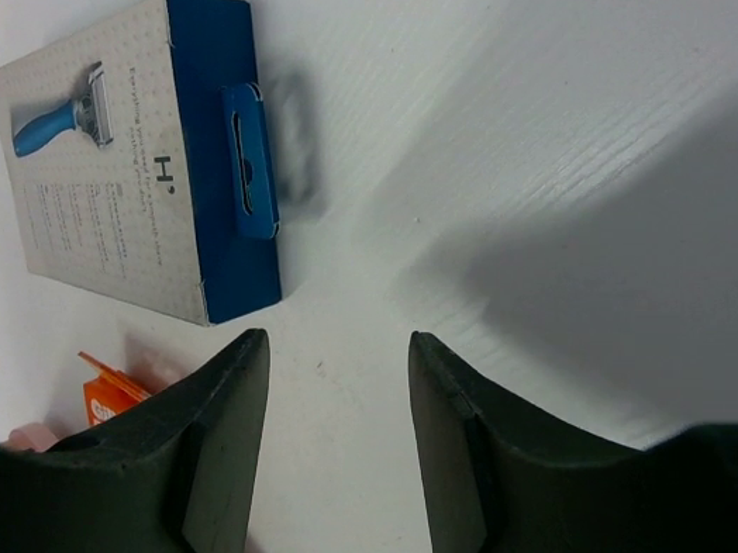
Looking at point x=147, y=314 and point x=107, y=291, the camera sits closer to point x=107, y=291.
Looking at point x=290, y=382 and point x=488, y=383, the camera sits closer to point x=488, y=383.
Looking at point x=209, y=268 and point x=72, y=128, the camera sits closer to point x=209, y=268.
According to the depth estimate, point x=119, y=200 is 21 centimetres from the camera.
